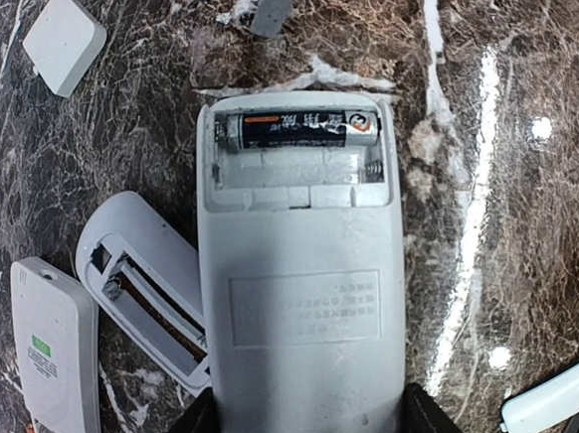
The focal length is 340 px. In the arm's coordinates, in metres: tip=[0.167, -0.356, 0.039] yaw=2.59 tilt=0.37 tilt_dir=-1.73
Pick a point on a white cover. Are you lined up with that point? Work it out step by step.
White cover: at (564, 392)
Where the gripper would land: (313, 403)
Error right in the image: about 0.100 m
Error up in the image: about -0.017 m, ignoring height (the point only appears above the landing spot because of the viewpoint)
Image right, in the arm's axes = (cos(yaw), sin(yaw)) = (cos(2.59), sin(2.59)) = (-0.852, 0.524)
Image up, in the arm's axes = (-sin(yaw), cos(yaw)) = (-0.524, -0.852)
Move = error right * image right + error up * image up = 0.100 * (-0.852, 0.524) + (-0.017) * (-0.524, -0.852) = (-0.076, 0.067) m
Goal = tip + move = (0.167, -0.356) + (-0.076, 0.067) = (0.091, -0.289) m
Length of the move = sqrt((-0.076)^2 + 0.067^2) = 0.101 m
Lined up (within 0.02 m)? 0.101 >= 0.02, so no
